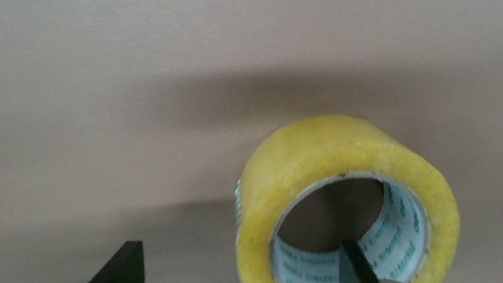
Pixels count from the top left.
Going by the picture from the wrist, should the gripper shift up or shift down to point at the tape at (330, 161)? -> up
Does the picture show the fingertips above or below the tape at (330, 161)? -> below
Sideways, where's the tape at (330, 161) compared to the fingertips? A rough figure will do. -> right: 4 centimetres
